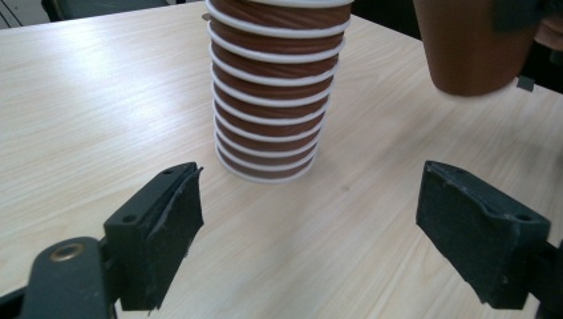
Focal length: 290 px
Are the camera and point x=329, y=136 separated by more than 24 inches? No.
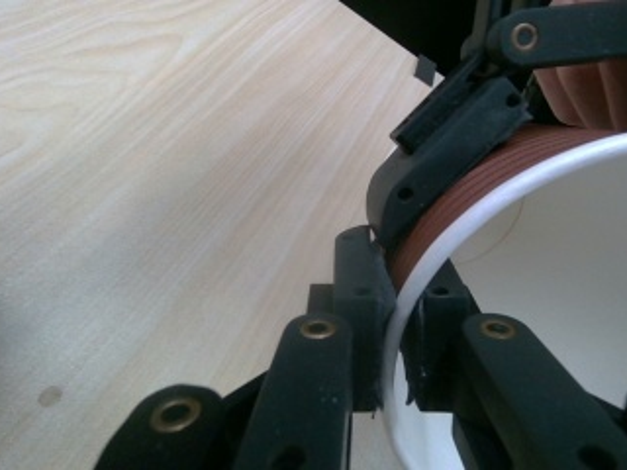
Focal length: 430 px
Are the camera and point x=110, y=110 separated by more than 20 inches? No.
